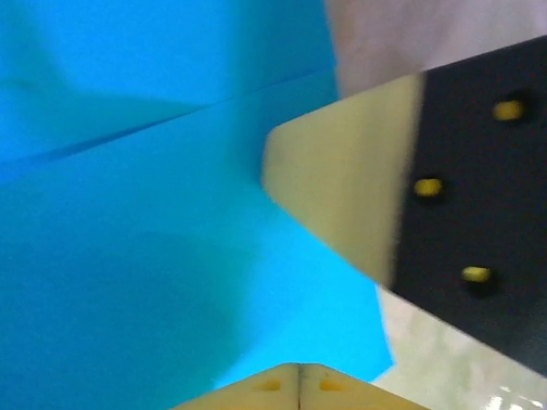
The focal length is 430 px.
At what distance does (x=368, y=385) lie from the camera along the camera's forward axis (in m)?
0.077

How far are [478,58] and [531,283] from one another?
36 millimetres

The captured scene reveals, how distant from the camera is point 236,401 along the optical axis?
7.2cm

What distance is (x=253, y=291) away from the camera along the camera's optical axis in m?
0.103

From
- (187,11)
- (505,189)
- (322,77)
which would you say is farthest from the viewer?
(322,77)

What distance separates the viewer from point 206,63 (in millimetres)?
90

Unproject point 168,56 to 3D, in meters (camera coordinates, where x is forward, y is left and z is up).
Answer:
(0.085, 0.020, 0.029)

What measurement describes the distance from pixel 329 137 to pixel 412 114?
0.65 inches

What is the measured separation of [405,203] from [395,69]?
70mm

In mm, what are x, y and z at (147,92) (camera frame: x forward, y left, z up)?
(83, 24, 21)

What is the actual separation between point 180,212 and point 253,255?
0.070 ft

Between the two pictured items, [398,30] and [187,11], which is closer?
[187,11]

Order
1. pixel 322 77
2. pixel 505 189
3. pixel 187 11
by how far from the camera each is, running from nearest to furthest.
1. pixel 505 189
2. pixel 187 11
3. pixel 322 77

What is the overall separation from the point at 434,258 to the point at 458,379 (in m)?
0.131

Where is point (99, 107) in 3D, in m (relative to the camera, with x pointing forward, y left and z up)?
(0.079, 0.031, 0.017)

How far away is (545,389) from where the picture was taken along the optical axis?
9.25 inches

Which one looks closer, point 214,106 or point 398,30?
point 214,106

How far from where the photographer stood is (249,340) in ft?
0.341

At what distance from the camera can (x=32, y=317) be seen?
7.5 centimetres

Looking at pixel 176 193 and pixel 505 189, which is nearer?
pixel 505 189

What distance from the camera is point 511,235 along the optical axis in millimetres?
64

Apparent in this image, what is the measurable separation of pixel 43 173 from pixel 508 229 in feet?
0.252

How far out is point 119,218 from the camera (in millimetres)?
83
